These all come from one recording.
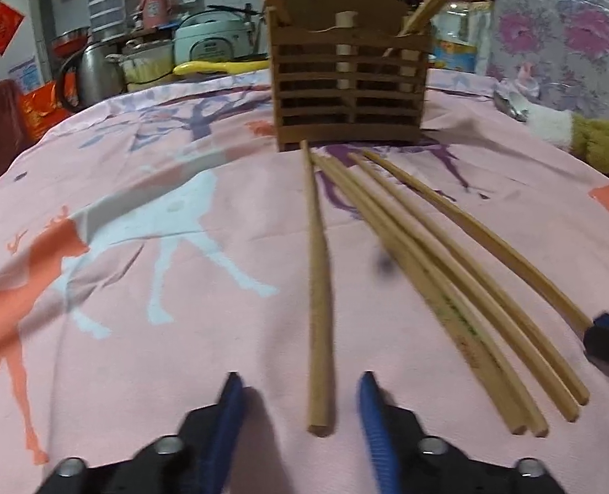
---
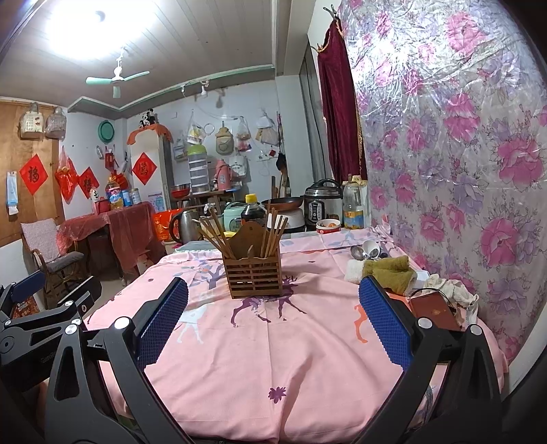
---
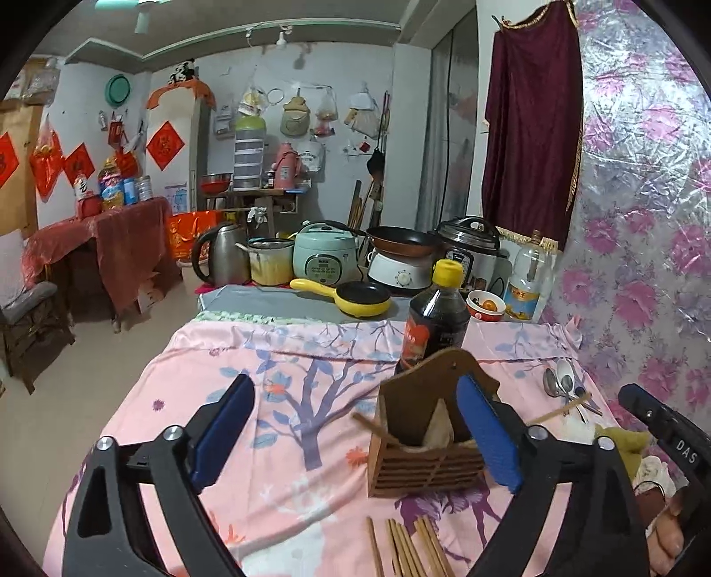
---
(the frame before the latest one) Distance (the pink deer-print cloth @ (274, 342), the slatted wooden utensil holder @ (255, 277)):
20.2 cm
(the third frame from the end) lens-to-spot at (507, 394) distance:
11.2 cm
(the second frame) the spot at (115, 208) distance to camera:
162.8 cm
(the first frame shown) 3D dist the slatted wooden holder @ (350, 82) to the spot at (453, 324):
23.2 cm
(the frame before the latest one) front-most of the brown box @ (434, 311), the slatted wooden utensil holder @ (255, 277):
the brown box
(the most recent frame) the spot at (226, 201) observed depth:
191.8 cm
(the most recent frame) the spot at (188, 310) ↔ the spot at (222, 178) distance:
100.2 cm
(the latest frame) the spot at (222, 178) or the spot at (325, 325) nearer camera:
the spot at (325, 325)
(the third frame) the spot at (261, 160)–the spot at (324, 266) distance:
152.8 cm
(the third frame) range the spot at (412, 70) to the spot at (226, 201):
190.6 cm
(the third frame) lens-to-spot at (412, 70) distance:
163.5 cm
